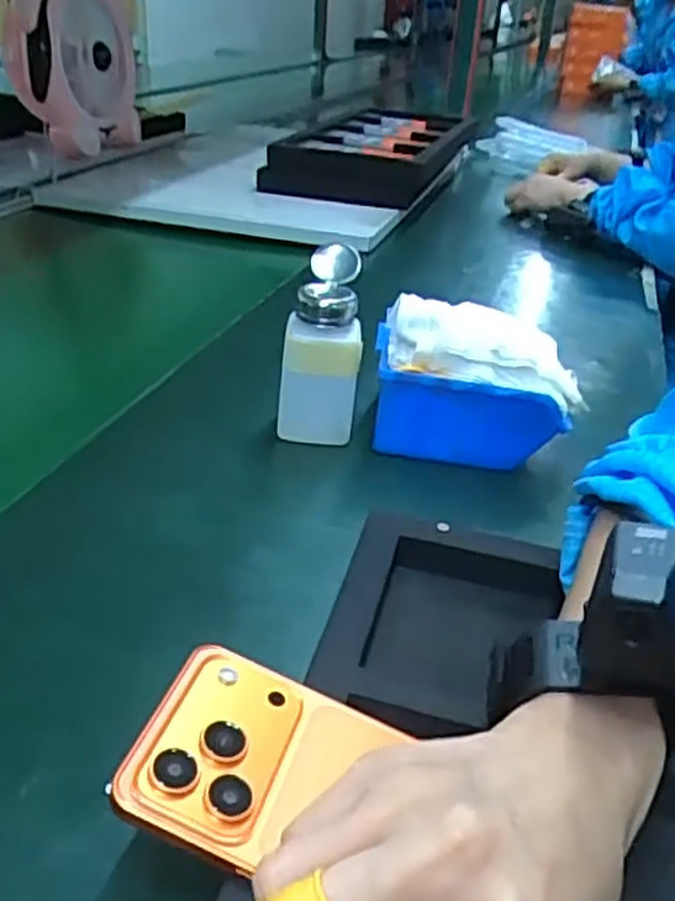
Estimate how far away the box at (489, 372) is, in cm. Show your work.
Edges: (377, 398), (582, 398)
Actual size ≈ 14.7 cm
Size in pixels = 582 - 377 = 205 px
Focal length ≈ 800 px
Distance = focal length × actual size / size in pixels = 800 × 14.7 / 205 = 57.4 cm
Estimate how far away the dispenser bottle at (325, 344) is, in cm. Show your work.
Edges: (335, 243), (312, 445)
Actual size ≈ 14.1 cm
Size in pixels = √((335 - 312)² + (445 - 243)²) = 203 px
Distance = focal length × actual size / size in pixels = 800 × 14.1 / 203 = 55.6 cm
